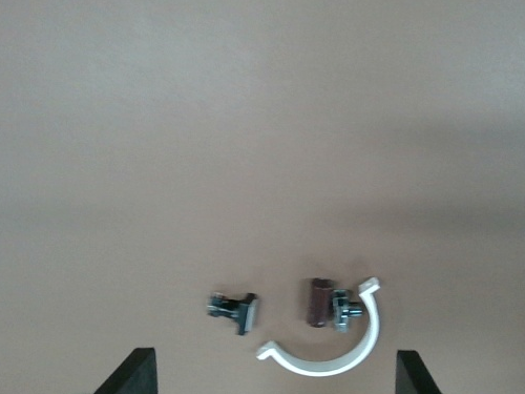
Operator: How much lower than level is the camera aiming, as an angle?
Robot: Approximately 75 degrees
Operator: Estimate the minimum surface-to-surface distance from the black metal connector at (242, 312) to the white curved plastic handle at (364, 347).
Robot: Approximately 1.5 inches
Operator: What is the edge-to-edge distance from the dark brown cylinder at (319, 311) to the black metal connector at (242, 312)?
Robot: Approximately 2.8 inches
